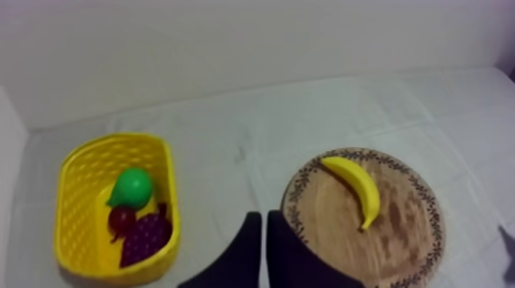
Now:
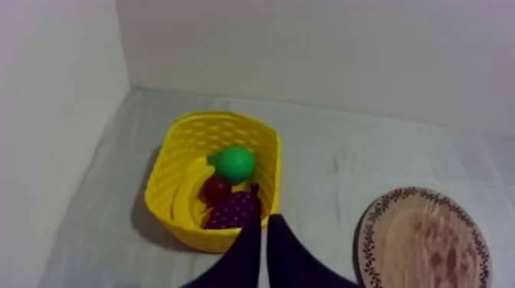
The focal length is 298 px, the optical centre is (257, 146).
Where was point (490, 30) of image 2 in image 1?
out of view
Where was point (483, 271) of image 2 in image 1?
[432, 216]
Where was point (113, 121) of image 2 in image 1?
[19, 174]
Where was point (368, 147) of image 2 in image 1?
[273, 121]
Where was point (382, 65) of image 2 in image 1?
[267, 32]
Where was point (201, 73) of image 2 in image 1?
[86, 97]
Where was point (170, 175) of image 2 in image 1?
[78, 218]
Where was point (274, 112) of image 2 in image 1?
[168, 113]
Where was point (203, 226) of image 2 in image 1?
[124, 259]
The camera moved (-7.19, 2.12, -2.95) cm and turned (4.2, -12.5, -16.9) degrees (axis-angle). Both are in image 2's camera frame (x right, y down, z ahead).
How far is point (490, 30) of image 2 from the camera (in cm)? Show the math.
Match in image 1: out of view, so can't triangulate
Depth: about 48.2 cm
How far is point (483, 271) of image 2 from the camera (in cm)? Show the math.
Match in image 1: (432, 216)
Lens distortion: too large to triangulate
Depth: about 39.8 cm
